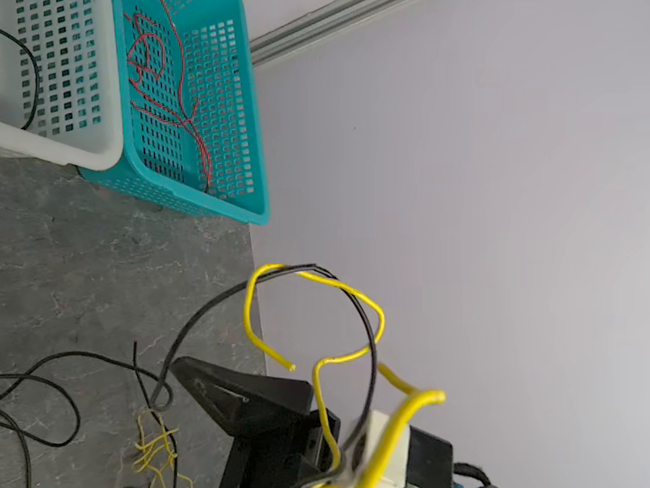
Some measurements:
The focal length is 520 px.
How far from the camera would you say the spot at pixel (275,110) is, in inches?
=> 38.1 inches.
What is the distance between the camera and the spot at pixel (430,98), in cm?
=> 85.0 centimeters.
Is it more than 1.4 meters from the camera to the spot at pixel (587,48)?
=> No.
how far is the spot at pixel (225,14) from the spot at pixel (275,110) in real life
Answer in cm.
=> 20.5 centimeters.
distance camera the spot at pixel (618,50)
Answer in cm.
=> 74.3 centimeters.
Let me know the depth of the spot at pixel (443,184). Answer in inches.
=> 32.5 inches.
